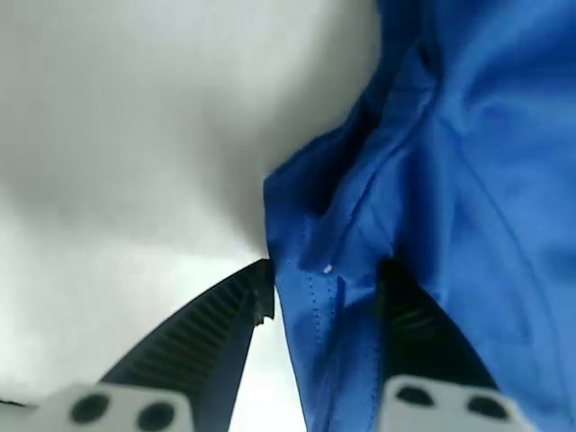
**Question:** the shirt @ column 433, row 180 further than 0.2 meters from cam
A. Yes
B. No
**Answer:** B.

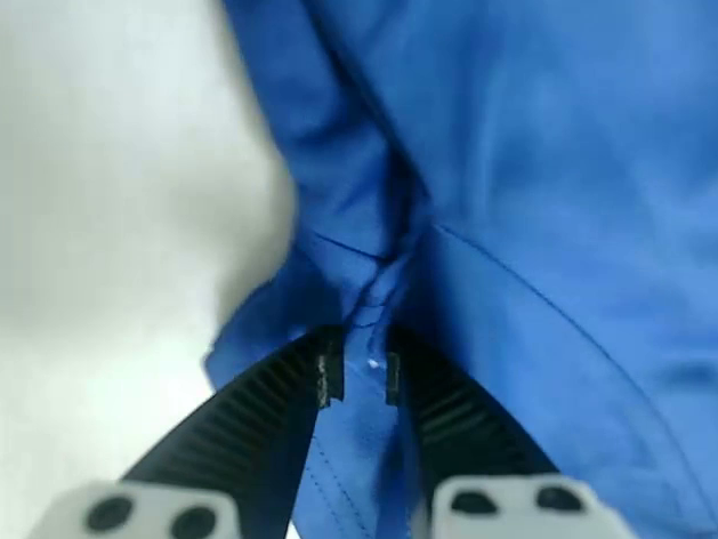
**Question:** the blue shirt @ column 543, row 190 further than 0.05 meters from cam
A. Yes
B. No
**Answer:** A.

